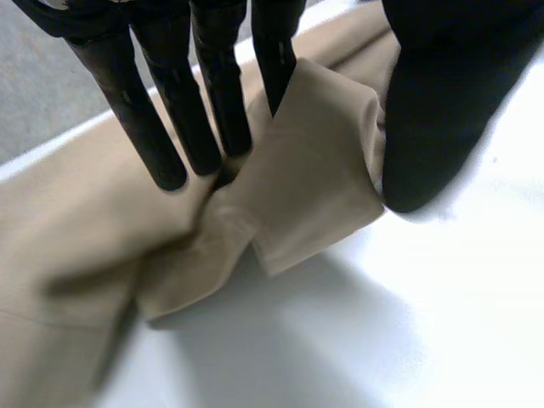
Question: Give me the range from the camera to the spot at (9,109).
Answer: I'd say 579 millimeters.

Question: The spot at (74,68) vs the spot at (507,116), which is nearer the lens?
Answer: The spot at (507,116).

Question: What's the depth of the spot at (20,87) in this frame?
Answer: I'd estimate 579 millimeters.

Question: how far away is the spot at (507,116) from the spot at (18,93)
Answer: About 715 millimeters apart.

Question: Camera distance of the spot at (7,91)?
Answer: Somewhere near 570 millimeters.

